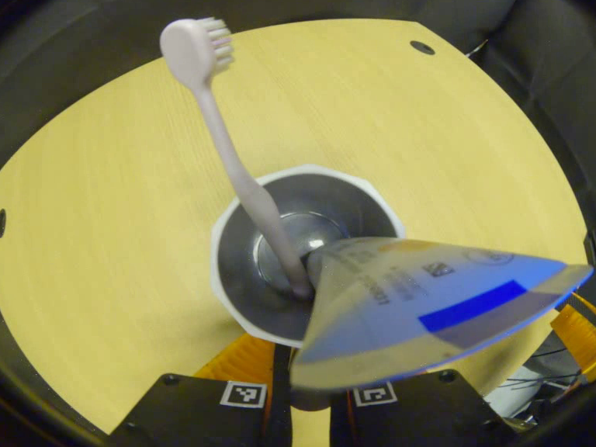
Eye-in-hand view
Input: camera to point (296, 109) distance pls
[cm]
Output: approx. 29.2 cm
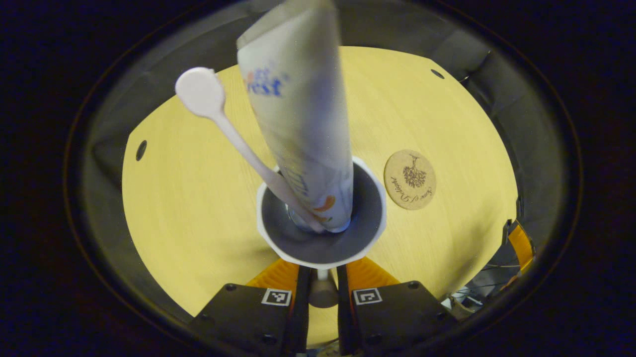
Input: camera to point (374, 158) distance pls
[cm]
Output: approx. 23.0 cm
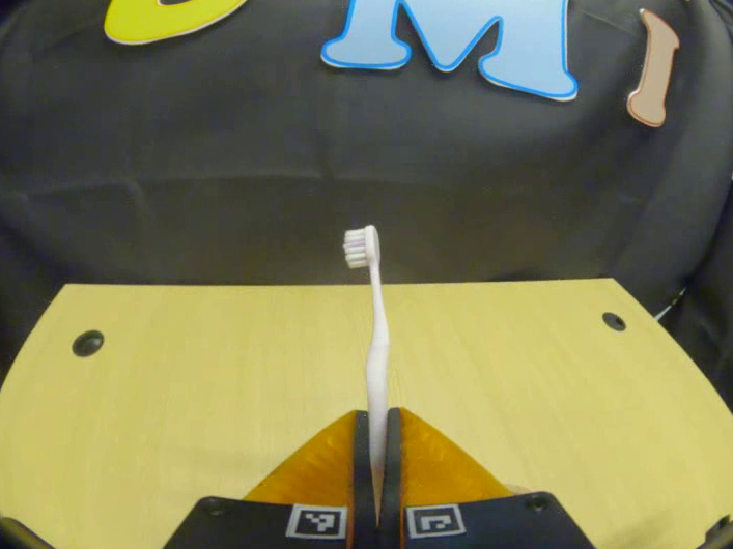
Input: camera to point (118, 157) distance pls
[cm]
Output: approx. 38.5 cm
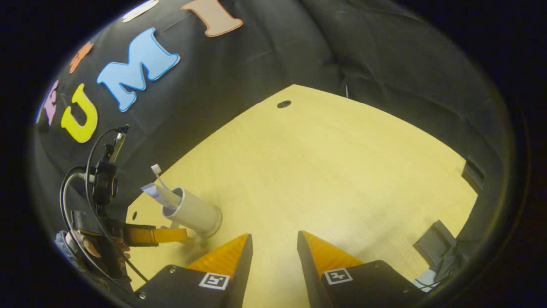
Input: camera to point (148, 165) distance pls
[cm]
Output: approx. 57.0 cm
